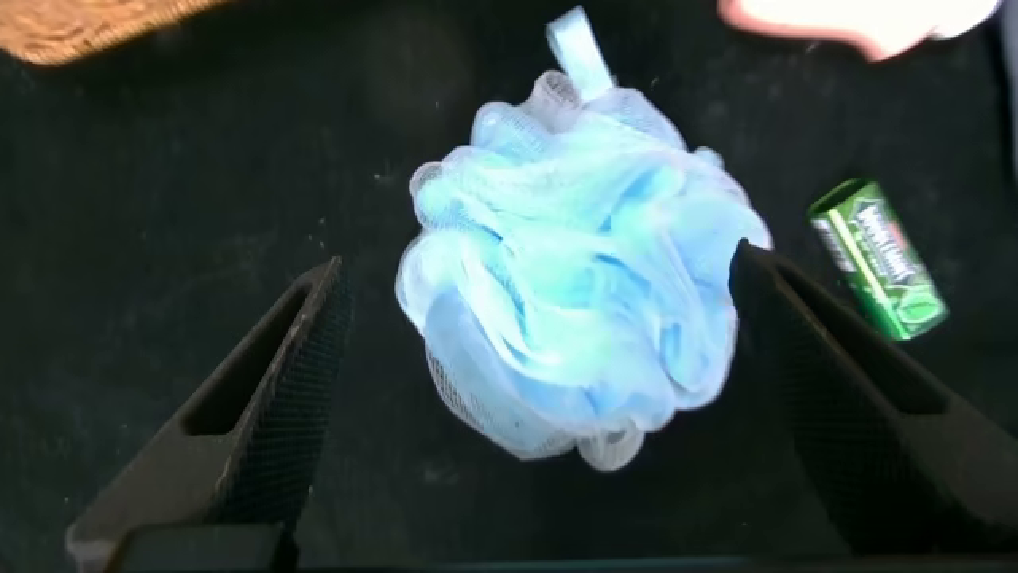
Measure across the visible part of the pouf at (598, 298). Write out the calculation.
Real span ≈ 13.0 cm
Edges: (458, 148), (700, 407)
Span in the image = √((700 - 458)² + (407 - 148)²) = 354 px
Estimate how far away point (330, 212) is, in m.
0.25
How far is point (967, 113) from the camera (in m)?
0.25
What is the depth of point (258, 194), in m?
0.24
